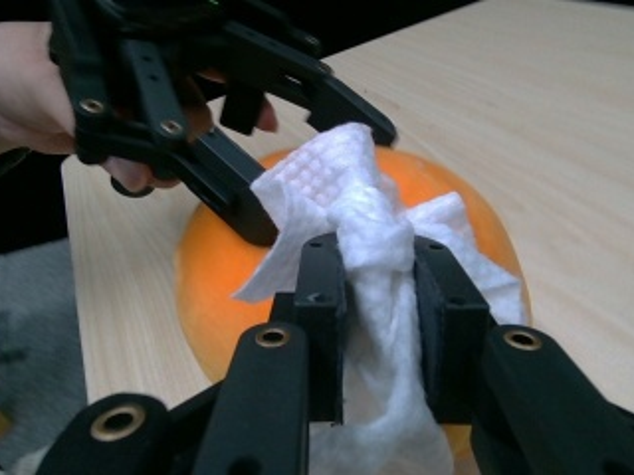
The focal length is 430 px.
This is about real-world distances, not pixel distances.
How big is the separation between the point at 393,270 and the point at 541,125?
292 millimetres

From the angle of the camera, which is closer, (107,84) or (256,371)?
(256,371)

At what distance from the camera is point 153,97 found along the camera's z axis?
14.1cm

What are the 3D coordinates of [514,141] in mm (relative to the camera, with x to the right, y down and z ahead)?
(145, -70, 311)

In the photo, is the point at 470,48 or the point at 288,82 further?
the point at 470,48

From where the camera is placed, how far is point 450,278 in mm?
80

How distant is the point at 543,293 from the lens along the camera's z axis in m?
0.208

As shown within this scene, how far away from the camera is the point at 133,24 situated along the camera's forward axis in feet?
0.504

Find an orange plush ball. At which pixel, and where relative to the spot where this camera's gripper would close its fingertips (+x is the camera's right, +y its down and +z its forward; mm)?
(214, 268), offset (-42, 2, 15)

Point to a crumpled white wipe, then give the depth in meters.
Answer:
(355, 218), 0.094 meters

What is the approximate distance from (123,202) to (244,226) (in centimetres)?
25.8

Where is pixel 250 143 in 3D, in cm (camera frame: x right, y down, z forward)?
(-5.9, -8.4, 38.5)

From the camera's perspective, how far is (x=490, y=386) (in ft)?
0.219

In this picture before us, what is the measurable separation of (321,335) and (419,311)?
0.025 metres

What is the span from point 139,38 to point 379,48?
40.6 cm

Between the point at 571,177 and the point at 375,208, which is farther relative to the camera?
the point at 571,177

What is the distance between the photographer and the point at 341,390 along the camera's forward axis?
7.5 cm

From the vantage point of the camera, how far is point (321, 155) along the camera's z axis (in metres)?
0.124

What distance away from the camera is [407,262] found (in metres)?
0.091
